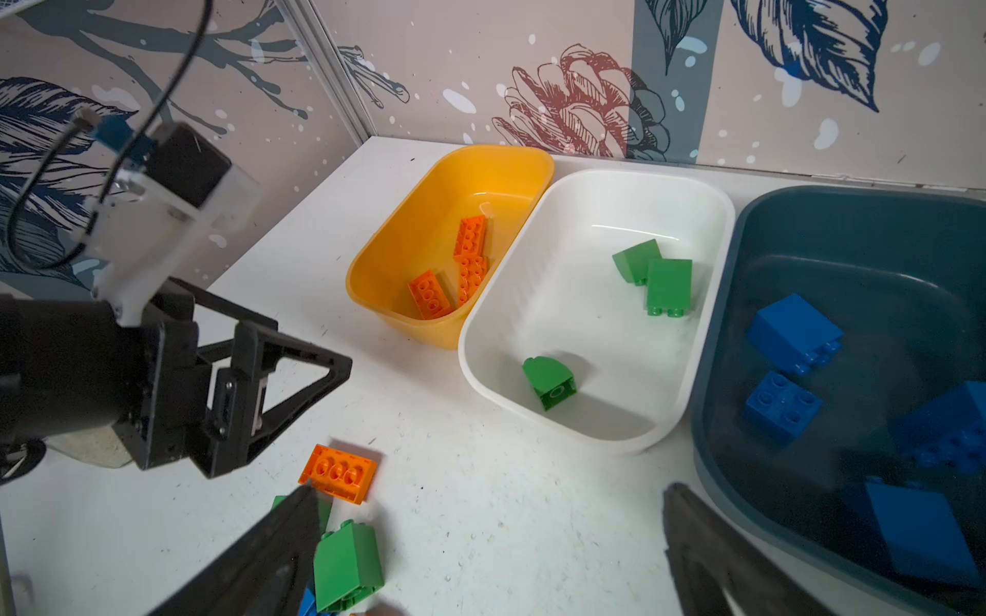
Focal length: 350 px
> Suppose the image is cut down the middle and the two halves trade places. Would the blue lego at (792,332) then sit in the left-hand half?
yes
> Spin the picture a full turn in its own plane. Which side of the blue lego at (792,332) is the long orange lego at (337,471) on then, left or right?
left
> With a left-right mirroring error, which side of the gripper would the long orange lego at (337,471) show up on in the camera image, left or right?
right
